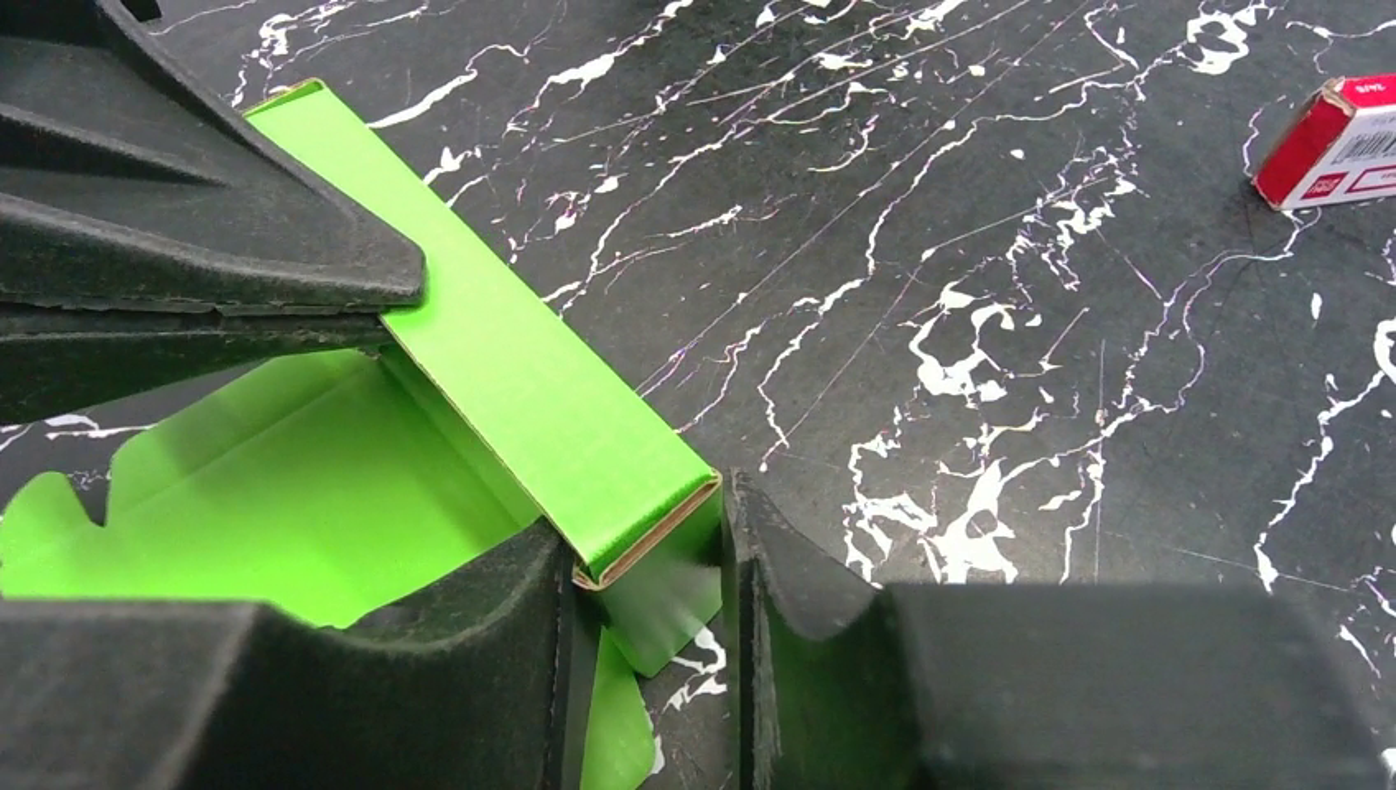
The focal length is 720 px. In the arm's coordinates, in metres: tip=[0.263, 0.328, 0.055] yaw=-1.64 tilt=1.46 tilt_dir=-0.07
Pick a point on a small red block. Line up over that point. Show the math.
Small red block: at (1324, 140)
Where the gripper would land: (661, 486)
Offset right in the picture ≈ 0.199 m
Offset up in the picture ≈ 0.113 m
Picture right, in the arm's axes = (cos(yaw), sin(yaw)) = (cos(-1.64), sin(-1.64)) = (-0.069, -0.998)
Picture up, in the arm's axes = (-sin(yaw), cos(yaw)) = (0.998, -0.069)
Move = offset right · picture right + offset up · picture up = 0.199 · (-0.069, -0.998) + 0.113 · (0.998, -0.069) = (0.099, -0.206) m
Goal = tip + move = (0.263, 0.328) + (0.099, -0.206) = (0.362, 0.122) m
Distance to move = √(0.099² + (-0.206)²) = 0.229 m
Lined up before moving (within 0.02 m)? 0.229 ≥ 0.02, so no
